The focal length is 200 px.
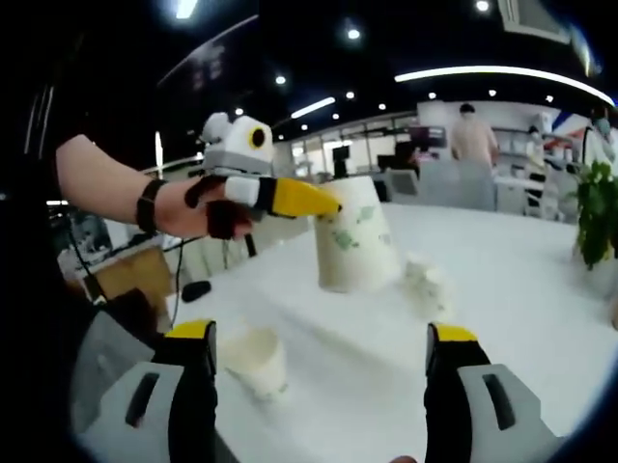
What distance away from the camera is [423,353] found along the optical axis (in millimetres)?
235

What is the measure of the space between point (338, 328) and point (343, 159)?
496.4 centimetres

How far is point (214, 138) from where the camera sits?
19.0 centimetres

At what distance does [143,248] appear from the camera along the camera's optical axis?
4.346 feet

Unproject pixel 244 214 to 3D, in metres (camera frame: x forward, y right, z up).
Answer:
(0.237, -0.090, 0.025)

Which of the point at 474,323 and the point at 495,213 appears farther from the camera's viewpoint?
the point at 495,213

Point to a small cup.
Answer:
(256, 360)

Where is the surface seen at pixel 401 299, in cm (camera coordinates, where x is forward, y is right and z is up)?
(36.8, 16.1, -12.7)

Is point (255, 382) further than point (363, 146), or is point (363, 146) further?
point (363, 146)

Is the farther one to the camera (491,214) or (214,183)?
(491,214)

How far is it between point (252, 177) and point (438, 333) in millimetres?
170

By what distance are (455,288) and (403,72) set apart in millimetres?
3980

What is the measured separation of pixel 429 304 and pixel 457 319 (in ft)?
0.238

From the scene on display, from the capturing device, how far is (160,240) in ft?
4.799

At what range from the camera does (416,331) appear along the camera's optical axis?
28.0cm

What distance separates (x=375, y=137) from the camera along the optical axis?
5.022m

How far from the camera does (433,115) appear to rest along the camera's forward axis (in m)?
3.722

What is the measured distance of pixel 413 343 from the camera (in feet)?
0.844
